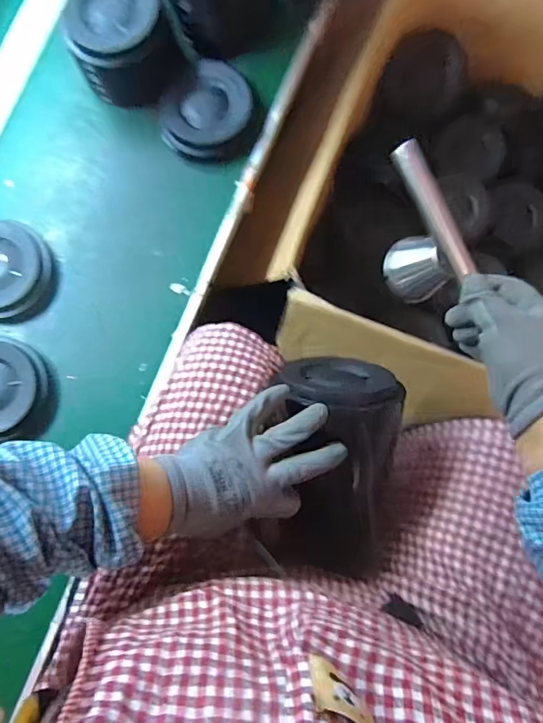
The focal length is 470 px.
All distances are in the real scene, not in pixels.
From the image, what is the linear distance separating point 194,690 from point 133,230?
1.687 feet

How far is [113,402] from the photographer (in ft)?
1.766

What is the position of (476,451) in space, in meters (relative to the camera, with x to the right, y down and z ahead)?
(0.197, 0.091, 0.481)

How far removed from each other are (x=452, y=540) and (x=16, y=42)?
80.6cm

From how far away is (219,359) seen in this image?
0.489m

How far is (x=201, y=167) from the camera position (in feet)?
2.010

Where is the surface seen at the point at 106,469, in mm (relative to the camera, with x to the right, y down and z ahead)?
(-116, 76, 315)

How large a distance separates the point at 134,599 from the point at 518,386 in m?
0.361

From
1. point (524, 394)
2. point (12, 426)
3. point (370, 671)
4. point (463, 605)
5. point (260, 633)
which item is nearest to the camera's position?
point (370, 671)

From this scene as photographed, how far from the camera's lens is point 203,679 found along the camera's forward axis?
0.239m

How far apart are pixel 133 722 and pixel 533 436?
0.330 metres

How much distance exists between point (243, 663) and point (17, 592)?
150 mm

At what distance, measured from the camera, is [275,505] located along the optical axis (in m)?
0.403

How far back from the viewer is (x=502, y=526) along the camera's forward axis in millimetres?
442

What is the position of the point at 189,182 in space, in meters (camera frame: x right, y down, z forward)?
(-0.107, -0.223, 0.610)

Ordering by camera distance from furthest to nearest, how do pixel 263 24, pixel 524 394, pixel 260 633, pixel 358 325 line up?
1. pixel 263 24
2. pixel 358 325
3. pixel 524 394
4. pixel 260 633

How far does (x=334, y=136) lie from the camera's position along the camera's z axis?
26.28 inches

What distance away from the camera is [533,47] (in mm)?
871

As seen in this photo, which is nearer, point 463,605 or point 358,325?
point 463,605

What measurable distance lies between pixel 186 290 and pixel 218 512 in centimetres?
29.3

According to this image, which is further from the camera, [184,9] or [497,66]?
[497,66]

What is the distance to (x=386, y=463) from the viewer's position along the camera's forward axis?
464 millimetres
